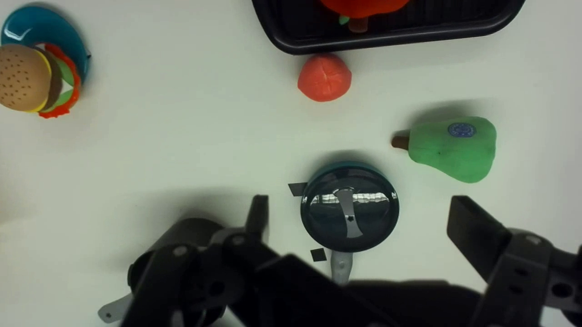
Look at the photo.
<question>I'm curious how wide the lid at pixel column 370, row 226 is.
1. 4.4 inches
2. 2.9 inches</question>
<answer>1</answer>
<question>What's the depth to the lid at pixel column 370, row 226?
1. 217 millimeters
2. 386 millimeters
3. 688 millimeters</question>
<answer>2</answer>
